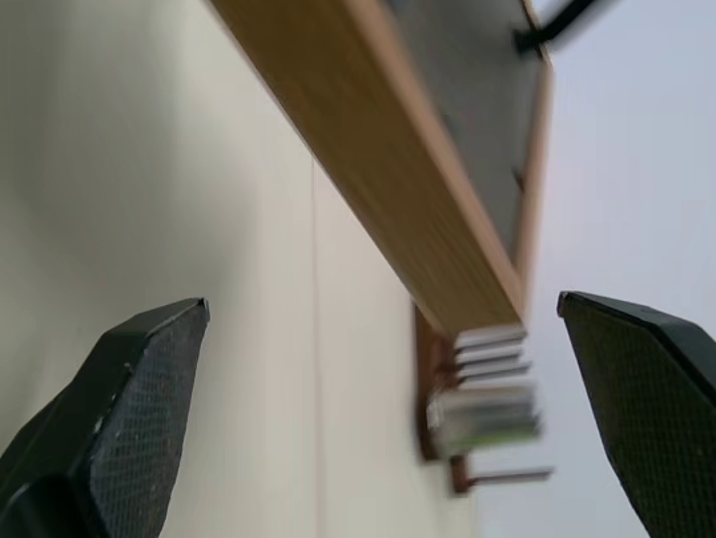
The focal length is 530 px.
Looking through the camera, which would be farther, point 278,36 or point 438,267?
point 438,267

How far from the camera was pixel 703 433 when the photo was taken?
6.6 cm

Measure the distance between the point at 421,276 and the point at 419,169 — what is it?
32mm

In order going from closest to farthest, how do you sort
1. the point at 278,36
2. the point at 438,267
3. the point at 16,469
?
1. the point at 16,469
2. the point at 278,36
3. the point at 438,267

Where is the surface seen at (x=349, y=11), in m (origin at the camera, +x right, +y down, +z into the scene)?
(-0.001, -0.035, 0.071)

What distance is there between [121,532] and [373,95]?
0.232 ft

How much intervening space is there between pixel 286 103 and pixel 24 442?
0.209 ft

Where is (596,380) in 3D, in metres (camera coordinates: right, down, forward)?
(0.041, 0.019, 0.092)

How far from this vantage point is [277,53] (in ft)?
0.264

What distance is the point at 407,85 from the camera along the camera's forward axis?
0.279 ft

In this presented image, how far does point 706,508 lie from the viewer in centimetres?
6.6

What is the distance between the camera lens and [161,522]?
80 millimetres

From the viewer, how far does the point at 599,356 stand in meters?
0.091

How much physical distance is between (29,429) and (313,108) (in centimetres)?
6.2

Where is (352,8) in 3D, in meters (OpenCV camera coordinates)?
(-0.001, -0.036, 0.071)

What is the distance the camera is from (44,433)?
0.060 metres

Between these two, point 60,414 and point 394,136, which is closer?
point 60,414

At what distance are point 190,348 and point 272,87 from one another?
48mm

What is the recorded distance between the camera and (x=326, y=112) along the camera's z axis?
0.287 ft

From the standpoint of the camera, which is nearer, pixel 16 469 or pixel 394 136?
pixel 16 469

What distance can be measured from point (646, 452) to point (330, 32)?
0.076 m

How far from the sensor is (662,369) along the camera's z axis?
2.90 inches

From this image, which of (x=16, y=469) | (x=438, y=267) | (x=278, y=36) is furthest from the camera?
(x=438, y=267)
